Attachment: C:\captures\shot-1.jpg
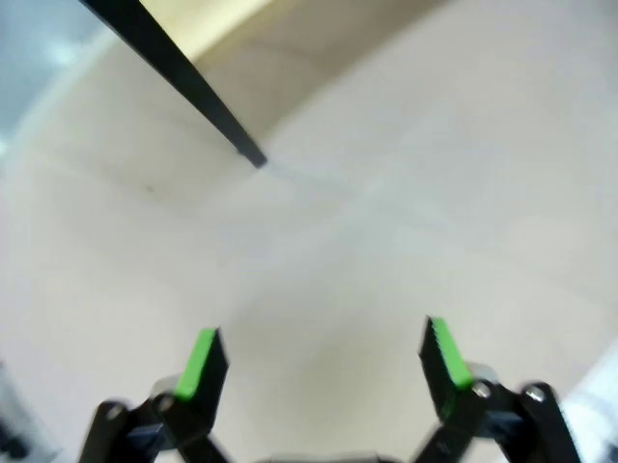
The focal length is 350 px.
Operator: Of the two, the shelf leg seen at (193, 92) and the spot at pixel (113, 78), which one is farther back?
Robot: spot at pixel (113, 78)
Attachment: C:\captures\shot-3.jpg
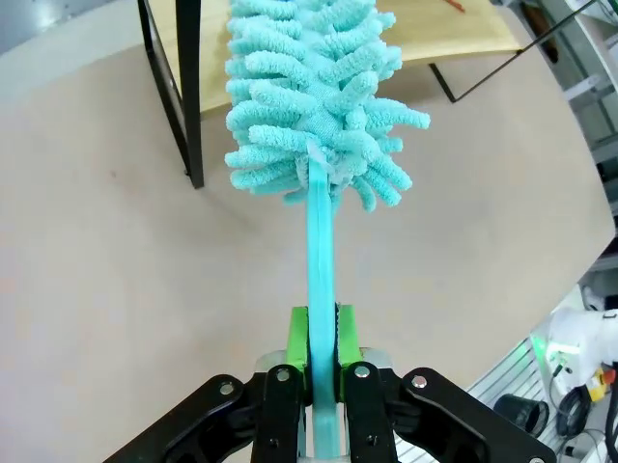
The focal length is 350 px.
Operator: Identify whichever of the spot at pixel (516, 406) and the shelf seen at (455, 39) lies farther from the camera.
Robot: spot at pixel (516, 406)
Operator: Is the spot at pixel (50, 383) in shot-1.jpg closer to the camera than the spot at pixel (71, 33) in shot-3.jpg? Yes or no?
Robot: yes
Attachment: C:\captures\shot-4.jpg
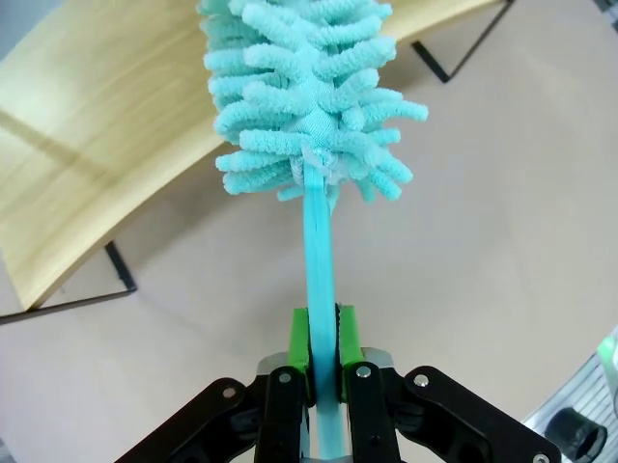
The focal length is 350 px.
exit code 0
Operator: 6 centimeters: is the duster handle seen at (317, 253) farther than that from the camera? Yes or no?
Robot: yes
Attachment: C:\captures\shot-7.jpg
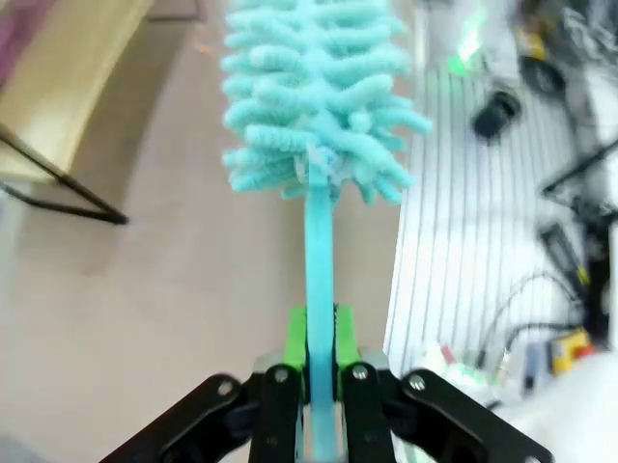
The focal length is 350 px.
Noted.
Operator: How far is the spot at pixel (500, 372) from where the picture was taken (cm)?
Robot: 50.9
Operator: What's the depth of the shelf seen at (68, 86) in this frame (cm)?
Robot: 31.6
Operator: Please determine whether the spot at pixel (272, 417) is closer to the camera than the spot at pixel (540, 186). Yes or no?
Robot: yes
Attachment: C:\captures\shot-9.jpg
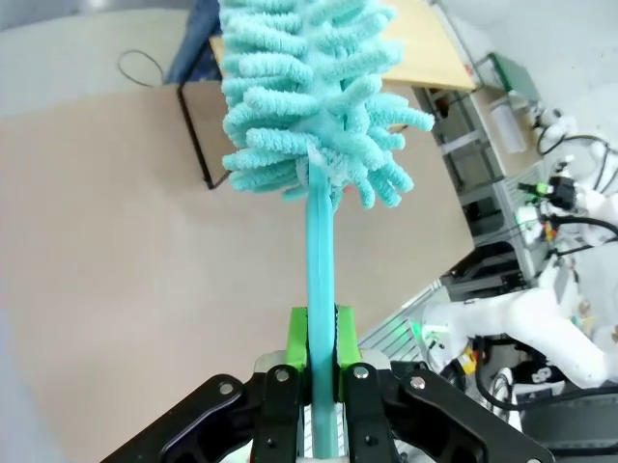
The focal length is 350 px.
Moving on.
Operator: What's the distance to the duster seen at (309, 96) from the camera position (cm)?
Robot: 11.5
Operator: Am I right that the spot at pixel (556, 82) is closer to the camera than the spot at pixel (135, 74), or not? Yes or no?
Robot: no
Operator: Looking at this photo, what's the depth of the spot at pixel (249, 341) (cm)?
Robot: 57.4
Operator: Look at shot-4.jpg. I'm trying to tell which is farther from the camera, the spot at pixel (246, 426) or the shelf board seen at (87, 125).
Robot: shelf board seen at (87, 125)
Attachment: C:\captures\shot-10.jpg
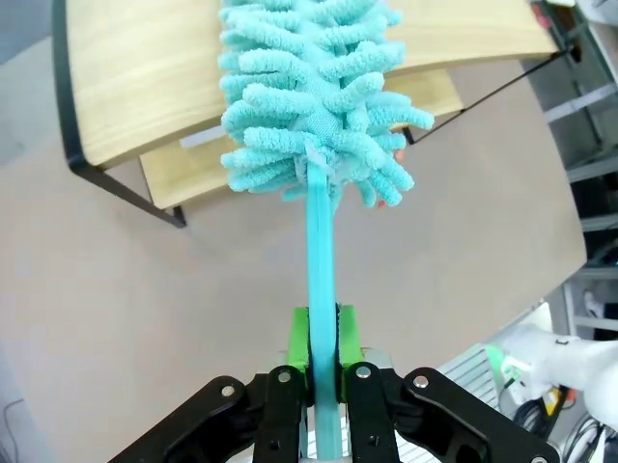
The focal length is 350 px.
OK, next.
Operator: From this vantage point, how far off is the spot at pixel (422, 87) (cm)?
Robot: 40.6
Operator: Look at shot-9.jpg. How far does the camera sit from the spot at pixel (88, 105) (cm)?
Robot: 48.5
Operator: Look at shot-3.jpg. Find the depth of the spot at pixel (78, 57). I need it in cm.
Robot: 34.6
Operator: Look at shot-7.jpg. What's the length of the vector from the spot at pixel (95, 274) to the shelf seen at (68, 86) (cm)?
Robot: 26.0
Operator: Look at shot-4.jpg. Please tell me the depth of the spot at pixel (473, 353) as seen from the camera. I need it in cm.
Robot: 32.7
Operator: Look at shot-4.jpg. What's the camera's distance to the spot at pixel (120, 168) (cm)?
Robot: 16.8
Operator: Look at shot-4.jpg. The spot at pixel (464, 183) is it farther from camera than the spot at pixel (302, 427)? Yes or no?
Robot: yes
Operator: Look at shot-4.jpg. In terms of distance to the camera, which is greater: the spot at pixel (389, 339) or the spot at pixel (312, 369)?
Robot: spot at pixel (389, 339)
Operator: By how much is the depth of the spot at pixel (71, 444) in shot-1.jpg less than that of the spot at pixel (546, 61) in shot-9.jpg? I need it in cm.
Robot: 233.0
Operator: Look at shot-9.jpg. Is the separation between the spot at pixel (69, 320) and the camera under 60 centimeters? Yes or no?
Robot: yes
